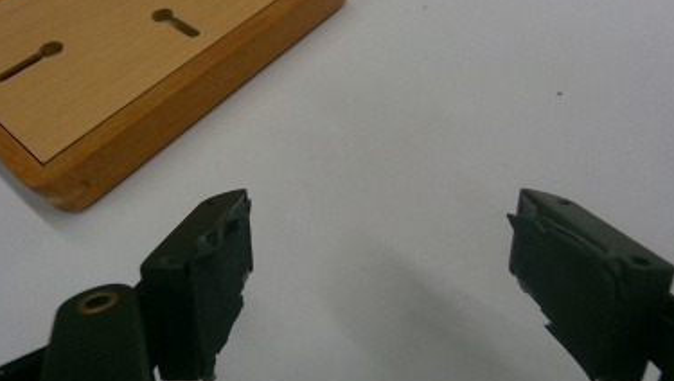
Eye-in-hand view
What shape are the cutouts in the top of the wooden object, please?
They are keyhole-shaped, each with a rounded end leading into a narrow straight slot.

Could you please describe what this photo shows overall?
The photo looks down past two dark gripper fingers, which are open with nothing held between them, towards a plain, pale surface. In the upper left is part of a flat wooden object with slots cut into its top. A soft shadow and a few tiny dark specks can be seen on the surface.

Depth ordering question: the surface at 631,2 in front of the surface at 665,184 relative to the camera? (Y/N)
N

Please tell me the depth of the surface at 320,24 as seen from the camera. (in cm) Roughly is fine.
20 cm

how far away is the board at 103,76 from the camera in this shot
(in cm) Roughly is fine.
16 cm

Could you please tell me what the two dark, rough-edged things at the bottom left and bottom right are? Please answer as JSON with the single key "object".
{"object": "gripper fingers"}

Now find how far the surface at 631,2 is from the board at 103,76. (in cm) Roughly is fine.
27 cm

